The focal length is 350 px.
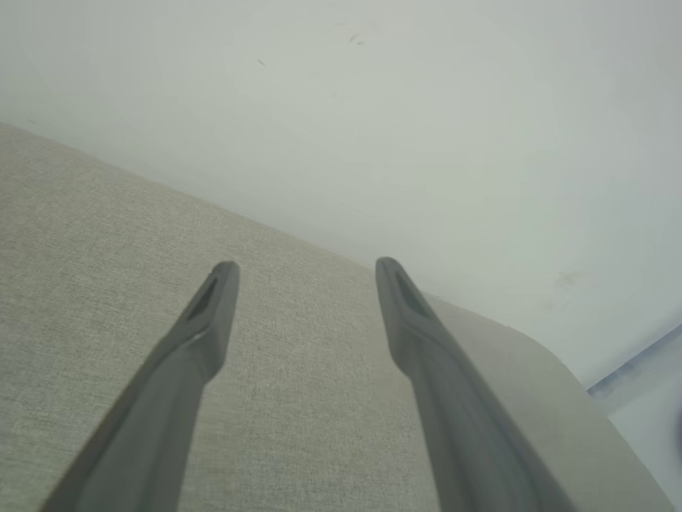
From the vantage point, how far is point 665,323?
1064 millimetres

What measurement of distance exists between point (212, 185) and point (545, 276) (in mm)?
761

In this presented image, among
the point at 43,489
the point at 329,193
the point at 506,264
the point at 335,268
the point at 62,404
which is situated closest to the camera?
the point at 43,489

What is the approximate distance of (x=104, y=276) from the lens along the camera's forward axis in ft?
0.810

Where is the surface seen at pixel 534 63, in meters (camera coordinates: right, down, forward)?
(0.310, -0.309, 0.554)

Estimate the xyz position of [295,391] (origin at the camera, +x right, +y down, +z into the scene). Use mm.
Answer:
(-34, 102, 263)

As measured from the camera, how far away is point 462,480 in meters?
0.057

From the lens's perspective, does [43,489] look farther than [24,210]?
No

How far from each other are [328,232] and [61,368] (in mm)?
503

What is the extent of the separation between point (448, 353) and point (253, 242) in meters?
0.347

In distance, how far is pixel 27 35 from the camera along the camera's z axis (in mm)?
411

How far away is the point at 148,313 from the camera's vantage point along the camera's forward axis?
0.244 meters

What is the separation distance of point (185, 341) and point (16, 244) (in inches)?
9.84

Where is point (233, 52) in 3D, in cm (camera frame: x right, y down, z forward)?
(-15.1, -28.6, 46.8)

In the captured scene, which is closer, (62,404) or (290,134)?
(62,404)

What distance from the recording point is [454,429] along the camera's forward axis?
62 millimetres

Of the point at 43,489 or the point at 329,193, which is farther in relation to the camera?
the point at 329,193

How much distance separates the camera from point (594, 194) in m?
0.726

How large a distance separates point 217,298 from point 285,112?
500 mm

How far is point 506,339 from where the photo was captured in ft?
1.939

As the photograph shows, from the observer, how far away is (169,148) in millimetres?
525

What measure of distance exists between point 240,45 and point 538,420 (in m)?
0.622

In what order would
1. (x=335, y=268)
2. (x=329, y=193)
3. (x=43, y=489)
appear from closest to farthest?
1. (x=43, y=489)
2. (x=335, y=268)
3. (x=329, y=193)
